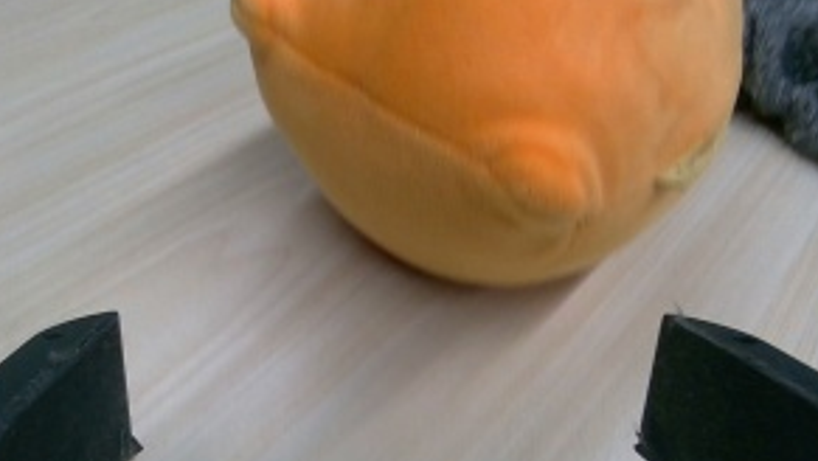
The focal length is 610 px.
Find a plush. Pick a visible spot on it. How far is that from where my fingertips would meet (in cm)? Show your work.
Where the fingertips would meet: pixel (383, 341), depth ≈ 11.4 cm
Plush: pixel (498, 96), depth ≈ 12.6 cm
Ahead = object depth - fingertip depth = 12.6 - 11.4 = 1.2 cm
Right of the fingertips ≈ 2.5 cm
Down from the fingertips ≈ -5.0 cm
Straight-line distance = √(ahead² + right² + down²) = √(1.2² + 2.5² + (-5.0)²) = 5.7 cm
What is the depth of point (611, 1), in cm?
12.8
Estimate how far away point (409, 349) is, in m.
0.184
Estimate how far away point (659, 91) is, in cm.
13.3
